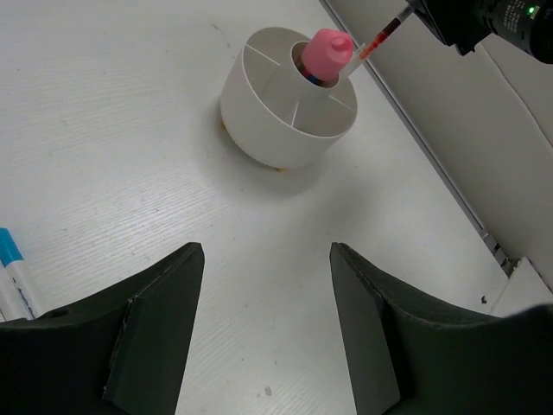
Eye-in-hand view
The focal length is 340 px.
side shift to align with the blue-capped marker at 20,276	19.3 centimetres left
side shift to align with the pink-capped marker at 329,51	5.5 centimetres right
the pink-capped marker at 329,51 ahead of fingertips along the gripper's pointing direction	23.7 centimetres
